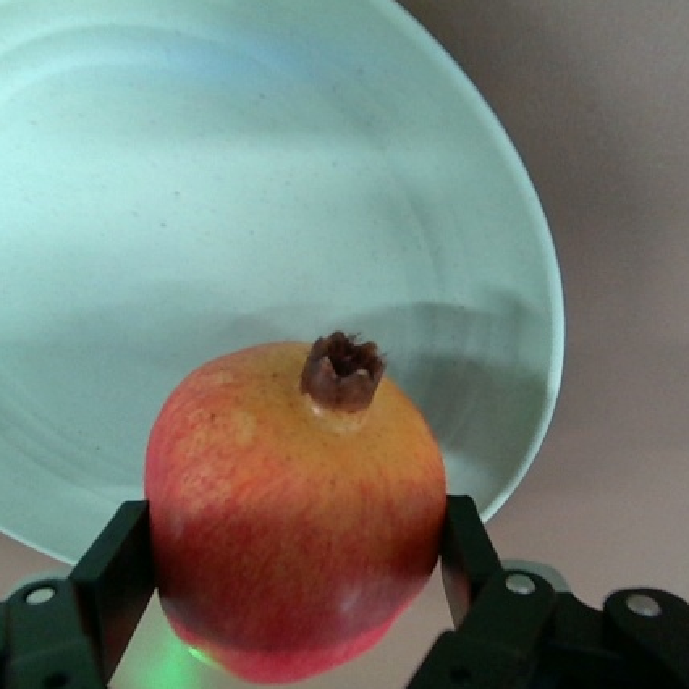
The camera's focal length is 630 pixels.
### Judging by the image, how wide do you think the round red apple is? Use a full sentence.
Width-wise, the round red apple comes in at 6.4 cm.

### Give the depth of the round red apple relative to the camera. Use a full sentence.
The camera sees the round red apple at a depth of 12.0 cm.

